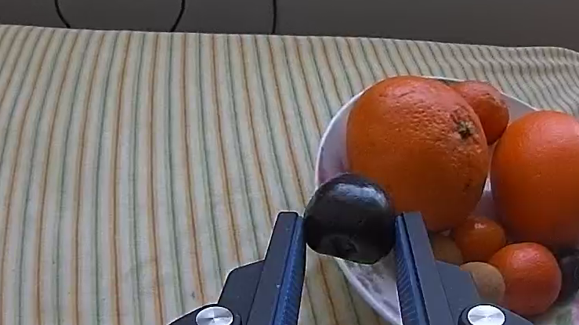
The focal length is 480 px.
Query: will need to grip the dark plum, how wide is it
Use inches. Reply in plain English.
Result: Edge to edge, the dark plum spans 0.9 in.
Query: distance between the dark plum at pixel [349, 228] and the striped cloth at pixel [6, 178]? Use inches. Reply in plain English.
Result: The striped cloth lies at a distance from the dark plum of about 7.3 in.
